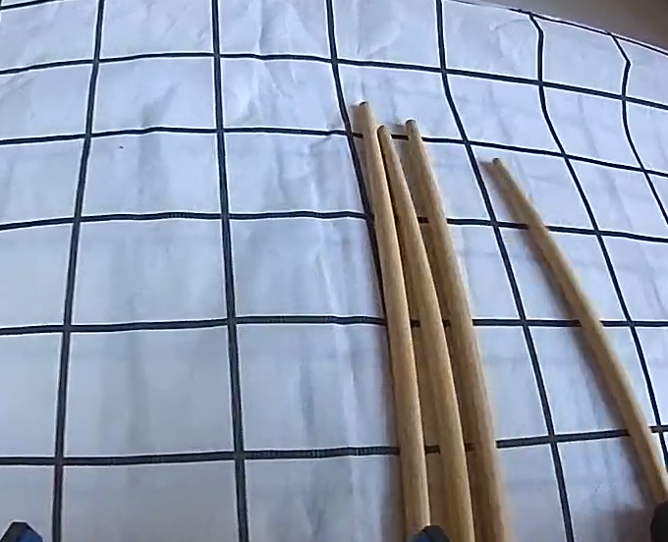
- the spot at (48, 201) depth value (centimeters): 17.9
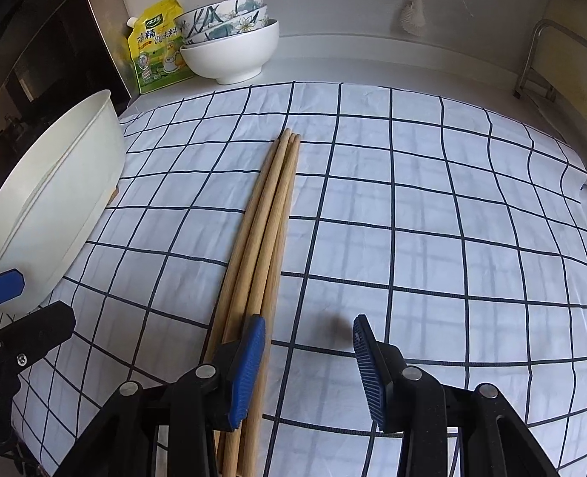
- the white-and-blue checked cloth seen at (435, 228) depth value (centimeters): 14.7
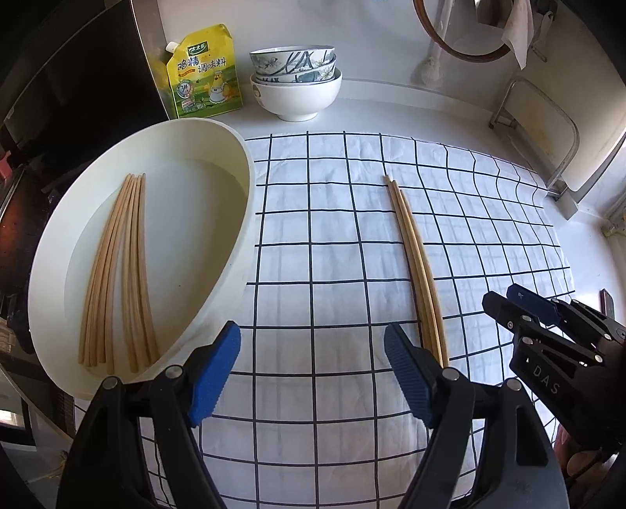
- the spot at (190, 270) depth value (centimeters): 18.3
